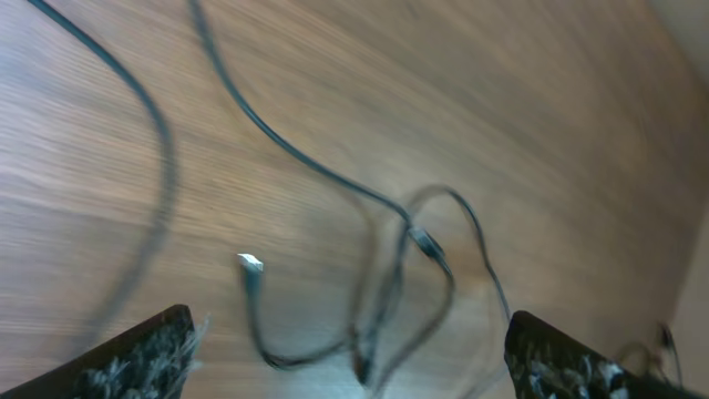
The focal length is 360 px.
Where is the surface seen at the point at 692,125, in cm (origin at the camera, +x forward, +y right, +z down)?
(54.6, 51.8, -11.5)

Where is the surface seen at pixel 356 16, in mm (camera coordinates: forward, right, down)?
(242, 1, -125)

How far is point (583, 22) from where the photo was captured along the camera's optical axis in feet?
1.21

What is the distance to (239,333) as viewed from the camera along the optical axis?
0.770 ft

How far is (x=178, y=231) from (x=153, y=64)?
0.09m

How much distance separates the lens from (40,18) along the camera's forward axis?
0.16 metres

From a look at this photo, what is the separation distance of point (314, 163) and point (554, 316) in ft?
1.19

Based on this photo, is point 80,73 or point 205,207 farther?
point 205,207

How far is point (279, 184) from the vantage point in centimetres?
23.3

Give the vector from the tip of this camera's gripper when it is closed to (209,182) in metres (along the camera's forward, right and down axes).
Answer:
(0.116, -0.085, -0.045)

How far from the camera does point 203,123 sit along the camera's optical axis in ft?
0.67

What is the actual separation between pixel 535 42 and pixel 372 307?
286 millimetres

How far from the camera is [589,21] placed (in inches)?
14.73

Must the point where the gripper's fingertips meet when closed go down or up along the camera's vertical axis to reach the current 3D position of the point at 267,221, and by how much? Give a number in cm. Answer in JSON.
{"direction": "up", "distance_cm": 2.1}

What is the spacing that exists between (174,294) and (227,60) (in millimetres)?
140

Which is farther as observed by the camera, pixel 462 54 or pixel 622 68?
pixel 622 68

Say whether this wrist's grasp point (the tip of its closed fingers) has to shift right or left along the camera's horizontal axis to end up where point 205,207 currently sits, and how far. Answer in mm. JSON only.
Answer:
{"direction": "left", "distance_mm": 88}

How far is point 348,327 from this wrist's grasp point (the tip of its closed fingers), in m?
0.19

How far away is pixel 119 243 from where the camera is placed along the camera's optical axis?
193 millimetres

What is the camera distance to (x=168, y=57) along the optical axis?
0.19 meters

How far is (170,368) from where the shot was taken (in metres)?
0.08

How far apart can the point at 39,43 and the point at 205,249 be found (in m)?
0.13

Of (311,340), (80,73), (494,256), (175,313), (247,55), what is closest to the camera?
(175,313)

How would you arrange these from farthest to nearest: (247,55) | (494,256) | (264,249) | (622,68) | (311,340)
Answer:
(622,68)
(494,256)
(311,340)
(264,249)
(247,55)

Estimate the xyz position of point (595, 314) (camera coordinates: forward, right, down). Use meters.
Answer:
(0.481, 0.325, 0.153)

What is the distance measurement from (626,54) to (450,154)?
0.30 m

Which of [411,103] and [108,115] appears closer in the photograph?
[108,115]
